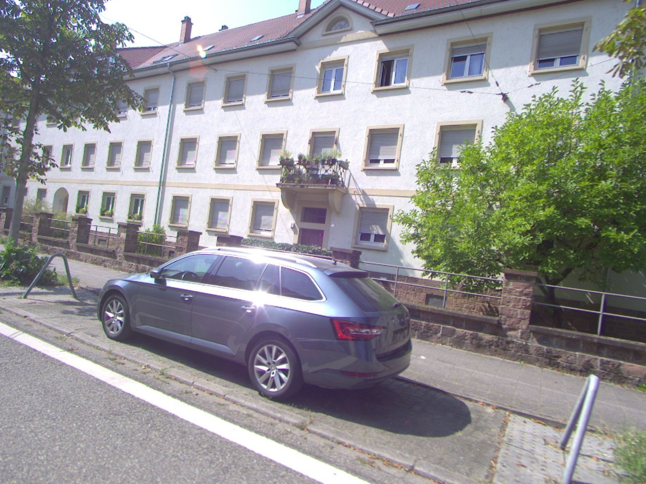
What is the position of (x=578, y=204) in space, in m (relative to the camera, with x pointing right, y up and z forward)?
(5.36, 0.75, 8.67)

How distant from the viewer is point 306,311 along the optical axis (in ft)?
13.1

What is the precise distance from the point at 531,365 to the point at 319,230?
10.6 m

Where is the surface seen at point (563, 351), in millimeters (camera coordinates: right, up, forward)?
(4124, -1808, 7004)

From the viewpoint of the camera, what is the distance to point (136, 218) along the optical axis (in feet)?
72.8

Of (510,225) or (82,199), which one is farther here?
(82,199)

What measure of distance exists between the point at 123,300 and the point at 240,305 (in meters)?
2.10

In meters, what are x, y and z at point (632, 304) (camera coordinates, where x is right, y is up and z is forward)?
(8.62, -1.70, 11.53)

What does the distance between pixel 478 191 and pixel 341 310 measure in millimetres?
8467

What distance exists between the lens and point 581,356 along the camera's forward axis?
6.89 metres

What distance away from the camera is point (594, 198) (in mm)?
8404

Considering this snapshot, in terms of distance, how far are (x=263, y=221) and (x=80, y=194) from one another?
15.1 m

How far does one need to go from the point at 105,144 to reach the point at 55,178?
576 centimetres

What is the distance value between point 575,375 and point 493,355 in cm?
126

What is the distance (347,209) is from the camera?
16.0m

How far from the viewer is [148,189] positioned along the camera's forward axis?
21873 millimetres

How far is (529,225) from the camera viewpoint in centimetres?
896

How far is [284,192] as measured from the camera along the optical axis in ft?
54.3

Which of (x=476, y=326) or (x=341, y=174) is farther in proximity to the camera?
(x=341, y=174)

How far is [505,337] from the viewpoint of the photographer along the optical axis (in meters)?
7.46

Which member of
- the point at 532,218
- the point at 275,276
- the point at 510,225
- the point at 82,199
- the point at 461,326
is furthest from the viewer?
the point at 82,199

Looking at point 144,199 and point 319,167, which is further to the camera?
point 144,199

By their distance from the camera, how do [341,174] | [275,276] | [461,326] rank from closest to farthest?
[275,276]
[461,326]
[341,174]
